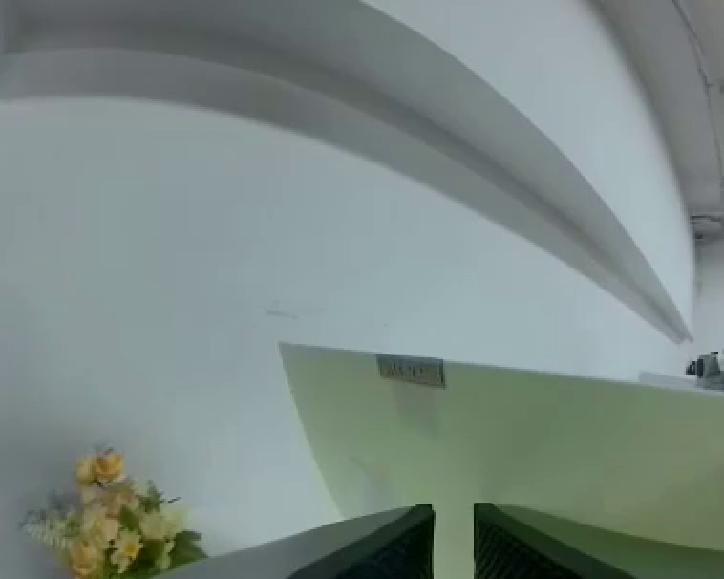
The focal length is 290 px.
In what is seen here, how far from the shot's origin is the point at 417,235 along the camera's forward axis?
561 mm

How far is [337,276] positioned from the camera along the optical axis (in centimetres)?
48.9

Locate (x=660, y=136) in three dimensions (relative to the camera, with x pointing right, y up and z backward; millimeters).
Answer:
(2010, 1318, -1359)

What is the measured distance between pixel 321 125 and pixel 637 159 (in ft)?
4.390

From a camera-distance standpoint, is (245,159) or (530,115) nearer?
(245,159)

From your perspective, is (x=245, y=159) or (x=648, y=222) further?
(x=648, y=222)

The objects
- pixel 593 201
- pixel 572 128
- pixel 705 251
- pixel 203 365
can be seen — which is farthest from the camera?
pixel 705 251

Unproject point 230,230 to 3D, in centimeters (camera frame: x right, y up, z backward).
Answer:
(-18.9, 8.8, -43.1)

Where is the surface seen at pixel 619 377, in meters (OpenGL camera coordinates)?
(1.285, -0.395, -1.024)

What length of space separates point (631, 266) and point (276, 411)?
1.522 meters

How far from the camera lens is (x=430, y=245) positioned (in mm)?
571

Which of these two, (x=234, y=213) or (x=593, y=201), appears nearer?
(x=234, y=213)

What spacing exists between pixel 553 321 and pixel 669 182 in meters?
2.012

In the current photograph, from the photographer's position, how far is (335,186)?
1.643 ft

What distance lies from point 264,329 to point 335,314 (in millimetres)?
112

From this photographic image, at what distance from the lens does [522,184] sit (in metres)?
0.715

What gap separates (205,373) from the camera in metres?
0.394

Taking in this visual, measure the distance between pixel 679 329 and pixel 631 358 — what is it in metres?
2.096

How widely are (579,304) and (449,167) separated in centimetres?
69.3

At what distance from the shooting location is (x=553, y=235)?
2.544ft

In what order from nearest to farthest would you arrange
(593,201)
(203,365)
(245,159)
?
(203,365)
(245,159)
(593,201)

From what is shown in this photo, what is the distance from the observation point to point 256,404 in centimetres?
41.5

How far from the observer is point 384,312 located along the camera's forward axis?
0.516 m
